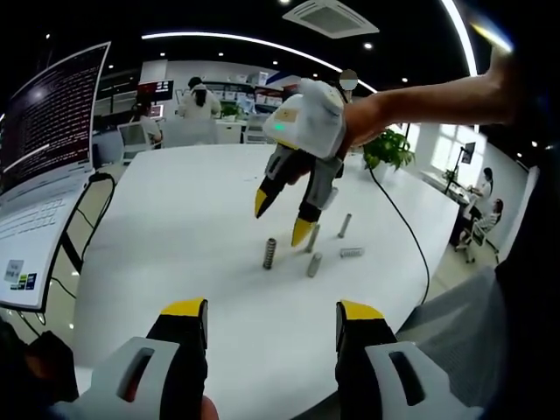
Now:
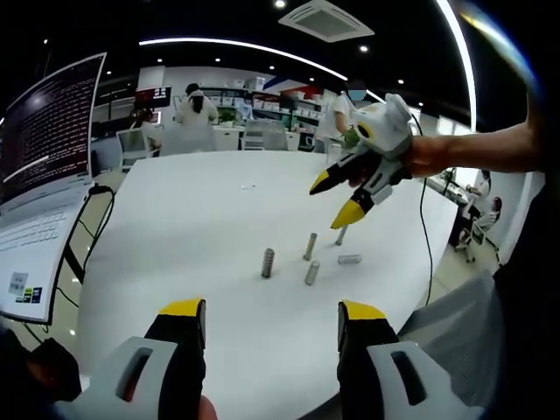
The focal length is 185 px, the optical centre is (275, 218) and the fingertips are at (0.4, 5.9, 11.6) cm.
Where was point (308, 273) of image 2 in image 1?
[310, 265]
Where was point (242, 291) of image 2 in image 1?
[243, 284]
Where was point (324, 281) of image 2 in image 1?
[325, 274]
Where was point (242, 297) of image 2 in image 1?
[243, 288]
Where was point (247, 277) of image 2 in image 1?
[248, 269]
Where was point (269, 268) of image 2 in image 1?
[271, 259]
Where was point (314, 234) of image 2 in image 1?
[317, 225]
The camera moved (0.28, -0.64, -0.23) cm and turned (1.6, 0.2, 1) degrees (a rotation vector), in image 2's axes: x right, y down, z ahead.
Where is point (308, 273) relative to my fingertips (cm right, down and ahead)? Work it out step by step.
Match in image 1: (310, 265)
Lens distortion: small
Corrected for the turn = (310, 265) rotated by (-1.6, -0.2, -1) degrees = (310, 270)
Parallax in y = 270 - 273 = -3 px, too small to triangulate
Estimated depth: about 30.5 cm
Right of the camera: about 5.7 cm
Down from the camera: about 9.4 cm
From the fingertips = (right, down, depth) - fingertips = (5.7, 9.4, 30.5) - (0.4, 5.9, 11.6) = (5.3, 3.5, 18.9) cm
Between the fingers? no
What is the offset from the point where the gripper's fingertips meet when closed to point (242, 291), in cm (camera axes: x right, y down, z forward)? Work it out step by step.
Match in image 1: (243, 284)
Lens distortion: small
Corrected for the turn = (243, 284) rotated by (-1.6, -0.2, -1) degrees = (243, 290)
Parallax in x = 243 - 242 = 1 px, too small to triangulate
Estimated depth: about 26.8 cm
Right of the camera: about -5.0 cm
Down from the camera: about 11.4 cm
From the fingertips = (right, down, depth) - fingertips = (-5.0, 11.4, 26.8) - (0.4, 5.9, 11.6) = (-5.4, 5.5, 15.2) cm
Between the fingers? no
